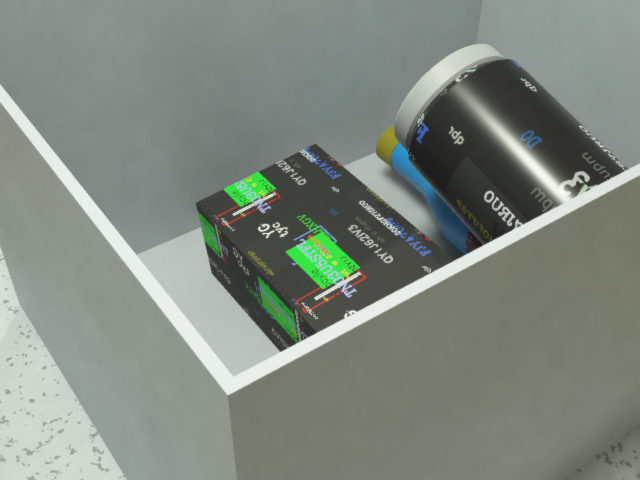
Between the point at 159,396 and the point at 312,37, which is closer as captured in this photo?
the point at 159,396

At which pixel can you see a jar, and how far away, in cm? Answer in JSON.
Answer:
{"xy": [497, 142], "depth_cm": 45.0}

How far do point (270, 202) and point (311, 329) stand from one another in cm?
10.4

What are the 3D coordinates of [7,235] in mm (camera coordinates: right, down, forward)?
(-177, -3, 481)

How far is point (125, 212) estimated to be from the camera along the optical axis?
22.31 inches

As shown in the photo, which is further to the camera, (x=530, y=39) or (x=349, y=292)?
(x=530, y=39)

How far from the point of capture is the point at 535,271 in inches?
11.94

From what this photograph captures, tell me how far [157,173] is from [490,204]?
0.230 metres

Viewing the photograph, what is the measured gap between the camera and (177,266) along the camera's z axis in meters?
0.586

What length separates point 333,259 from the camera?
491mm

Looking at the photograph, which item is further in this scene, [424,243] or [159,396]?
[424,243]

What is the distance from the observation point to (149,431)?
0.353 meters

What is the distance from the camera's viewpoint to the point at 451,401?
323 mm

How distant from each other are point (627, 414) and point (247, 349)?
0.741 ft

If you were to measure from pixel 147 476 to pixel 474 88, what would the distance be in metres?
0.263

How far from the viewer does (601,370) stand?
40.3 cm

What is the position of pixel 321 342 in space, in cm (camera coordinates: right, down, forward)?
(0.0, 3.0, 24.9)

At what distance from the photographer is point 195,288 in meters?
0.570
